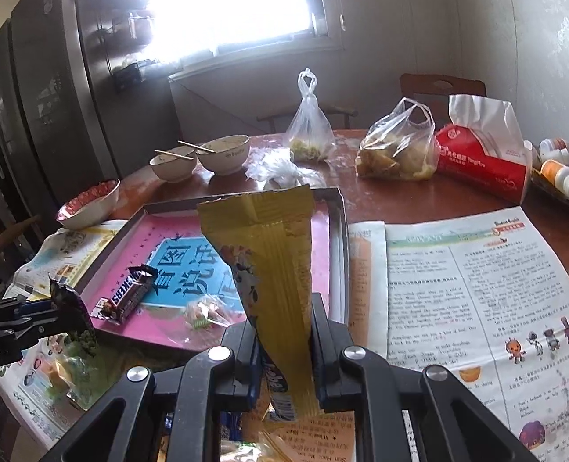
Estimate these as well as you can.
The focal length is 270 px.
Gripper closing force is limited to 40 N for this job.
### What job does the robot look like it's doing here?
Handling a yellow packet over a tray

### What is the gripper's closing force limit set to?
40 N

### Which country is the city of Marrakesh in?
Morocco

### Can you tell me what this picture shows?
A black gripper is at a yellow packet in front of a shallow tray on a cluttered table, with bowls, plastic bags and printed paper around it.

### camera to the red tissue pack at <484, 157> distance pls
32.5 centimetres.

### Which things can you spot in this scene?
I can see a black gripper, a yellow packet, a dark-rimmed tray, bowls with chopsticks, plastic bags, a red and white pack, printed paper and a chair.

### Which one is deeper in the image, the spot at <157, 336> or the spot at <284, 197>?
The spot at <157, 336>.

